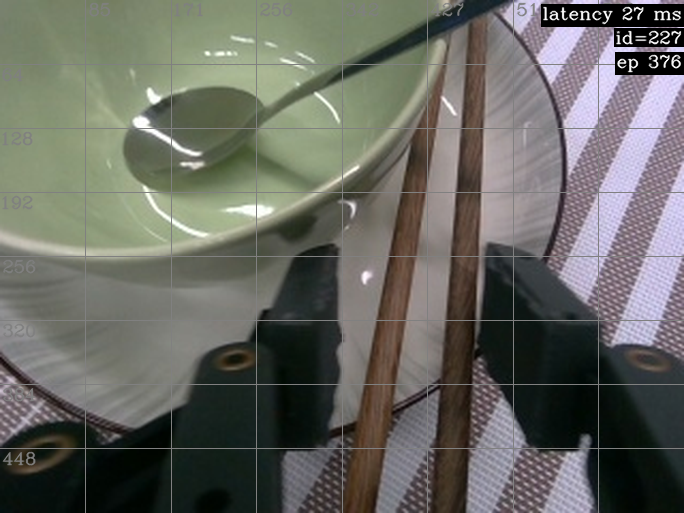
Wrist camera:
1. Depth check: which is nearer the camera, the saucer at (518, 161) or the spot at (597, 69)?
The saucer at (518, 161)
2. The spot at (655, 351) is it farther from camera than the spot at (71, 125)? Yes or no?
No
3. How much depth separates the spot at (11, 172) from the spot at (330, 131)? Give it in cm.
Around 3.5 cm
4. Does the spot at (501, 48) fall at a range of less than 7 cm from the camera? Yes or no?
No
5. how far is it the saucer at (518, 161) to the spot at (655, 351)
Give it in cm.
Around 9.1 cm
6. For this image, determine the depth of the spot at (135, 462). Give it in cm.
Around 6.3 cm
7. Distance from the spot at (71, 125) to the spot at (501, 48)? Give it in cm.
Around 14.0 cm
